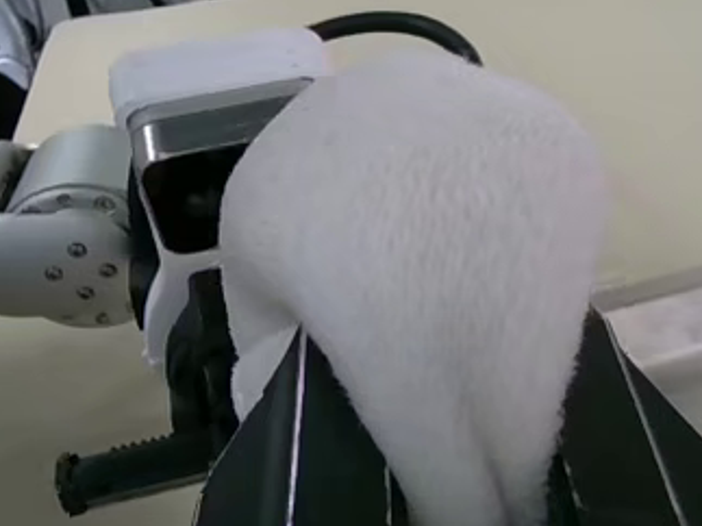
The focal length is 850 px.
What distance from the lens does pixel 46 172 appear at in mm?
275

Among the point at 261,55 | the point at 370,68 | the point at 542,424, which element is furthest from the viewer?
the point at 261,55

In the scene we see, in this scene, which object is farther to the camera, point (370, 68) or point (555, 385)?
point (370, 68)

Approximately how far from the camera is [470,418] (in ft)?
0.204

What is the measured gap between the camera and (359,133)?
0.076 m

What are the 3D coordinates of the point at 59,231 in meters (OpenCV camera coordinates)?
(-0.091, -0.010, 0.266)

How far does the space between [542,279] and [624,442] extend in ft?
0.044

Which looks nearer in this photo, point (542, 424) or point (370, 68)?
point (542, 424)

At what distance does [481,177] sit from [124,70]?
0.149 metres

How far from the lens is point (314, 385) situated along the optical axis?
0.068 metres

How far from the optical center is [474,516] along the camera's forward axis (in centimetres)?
6.1

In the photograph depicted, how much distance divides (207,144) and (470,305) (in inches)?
5.02

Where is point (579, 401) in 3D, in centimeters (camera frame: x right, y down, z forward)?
(1.8, 1.1, 6.6)

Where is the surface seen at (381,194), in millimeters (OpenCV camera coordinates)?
(2, -6, 69)

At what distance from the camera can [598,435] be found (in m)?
0.064

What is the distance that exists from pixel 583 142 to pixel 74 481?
6.28 inches

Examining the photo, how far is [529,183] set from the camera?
69 mm

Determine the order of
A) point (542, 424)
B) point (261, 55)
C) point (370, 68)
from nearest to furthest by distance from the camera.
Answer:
point (542, 424) → point (370, 68) → point (261, 55)

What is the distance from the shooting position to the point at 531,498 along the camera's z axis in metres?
0.062

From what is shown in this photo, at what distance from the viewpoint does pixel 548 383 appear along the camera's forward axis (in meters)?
0.064

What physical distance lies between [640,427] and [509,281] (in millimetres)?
15

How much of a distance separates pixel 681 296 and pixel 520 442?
26.2 centimetres
